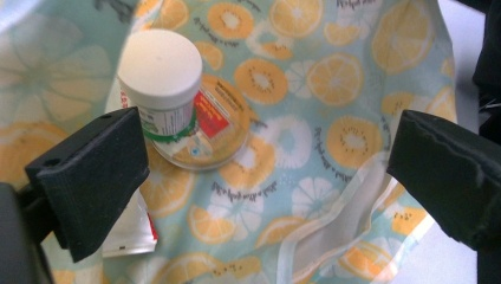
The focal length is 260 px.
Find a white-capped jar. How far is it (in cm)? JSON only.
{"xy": [161, 62], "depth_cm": 12.5}
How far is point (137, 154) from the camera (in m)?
0.08
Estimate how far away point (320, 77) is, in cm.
23.2
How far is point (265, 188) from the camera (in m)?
0.18
